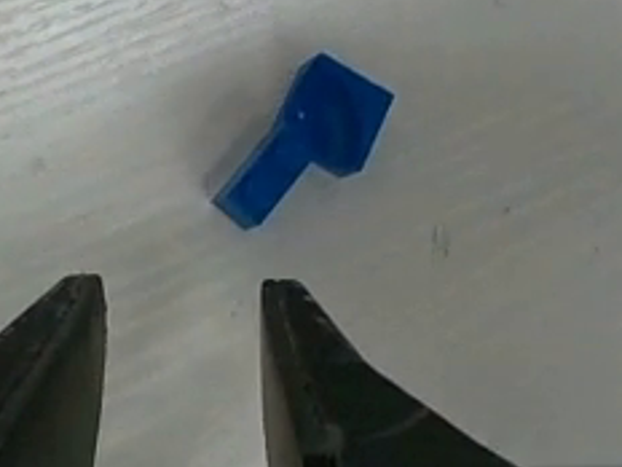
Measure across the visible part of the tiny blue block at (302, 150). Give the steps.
Physical span ≈ 1.5 cm
Opposite edges: (272, 130), (341, 176)
Span in pixels = √((341 - 272)² + (176 - 130)²) = 83 px
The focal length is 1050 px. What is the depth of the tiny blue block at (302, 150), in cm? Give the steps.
Distance = focal length · physical span / span in pixels = 1050 · 1.5 / 83 = 19.0 cm
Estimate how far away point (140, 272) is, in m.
0.180
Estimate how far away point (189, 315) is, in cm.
18.1
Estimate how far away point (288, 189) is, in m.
0.182
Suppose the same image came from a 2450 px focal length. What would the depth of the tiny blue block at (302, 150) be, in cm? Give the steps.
Distance = focal length · physical span / span in pixels = 2450 · 1.5 / 83 = 44.3 cm
